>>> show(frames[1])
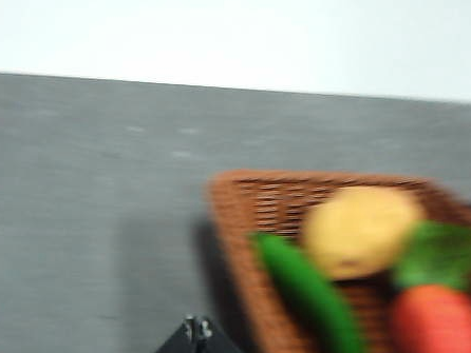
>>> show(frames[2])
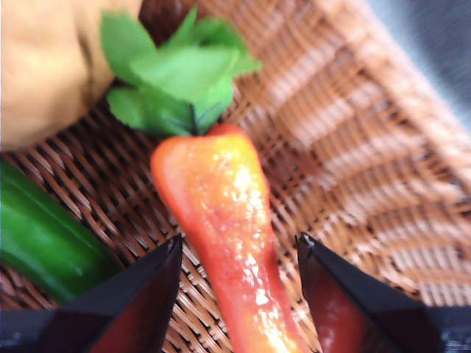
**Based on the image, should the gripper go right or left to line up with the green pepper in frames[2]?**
Left

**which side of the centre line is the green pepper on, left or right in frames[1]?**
Right

